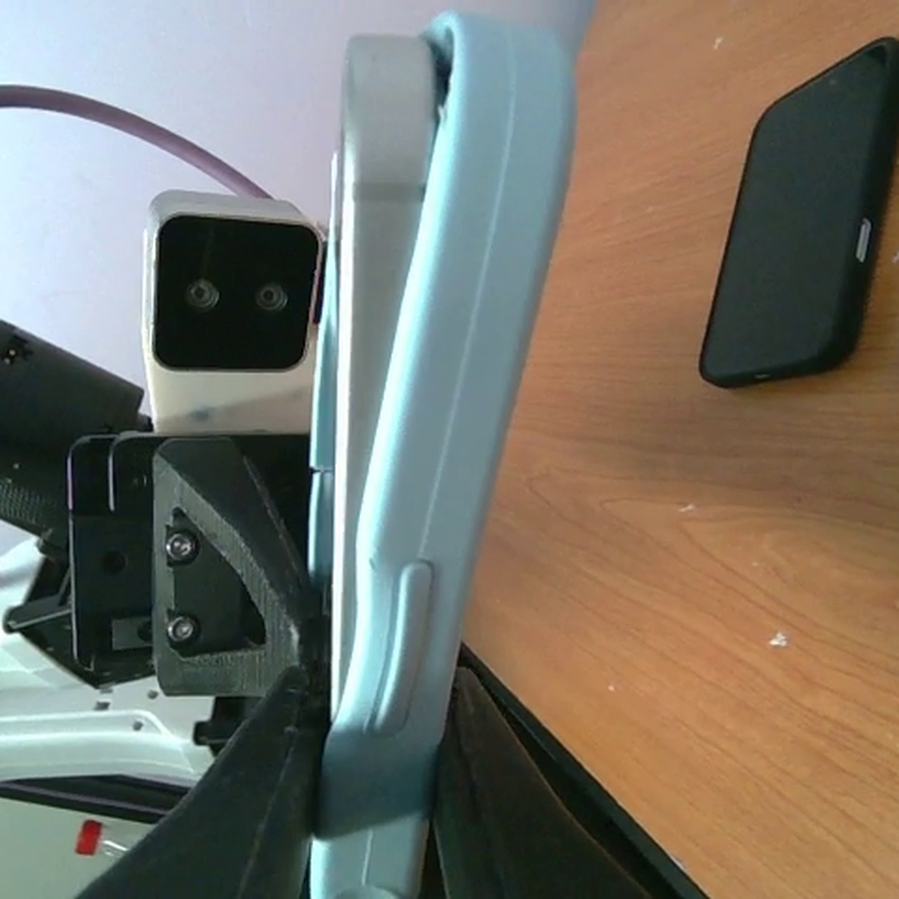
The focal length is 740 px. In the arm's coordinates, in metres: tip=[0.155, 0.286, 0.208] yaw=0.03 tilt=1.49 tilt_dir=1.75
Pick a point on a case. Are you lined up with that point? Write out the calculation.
Case: at (472, 377)
Where the gripper would land if lowered vertically: right of the picture
Gap right in the picture ≈ 0.048 m (measured in the arm's xy plane; from this camera angle, the point appears left of the landing spot)
Gap up in the picture ≈ -0.001 m
Picture right, in the arm's axes = (cos(yaw), sin(yaw)) = (cos(0.03), sin(0.03)) = (1.000, 0.030)
Picture up, in the arm's axes = (-sin(yaw), cos(yaw)) = (-0.030, 1.000)
Move = gap right × picture right + gap up × picture up = 0.048 × (1.000, 0.030) + (-0.001) × (-0.030, 1.000) = (0.048, 0.000) m
Target = tip + move = (0.155, 0.286) + (0.048, 0.000) = (0.203, 0.286) m
Length of the move = √(0.048² + 0.000²) = 0.048 m
Lined up (within 0.02 m)? 0.048 ≥ 0.02, so no
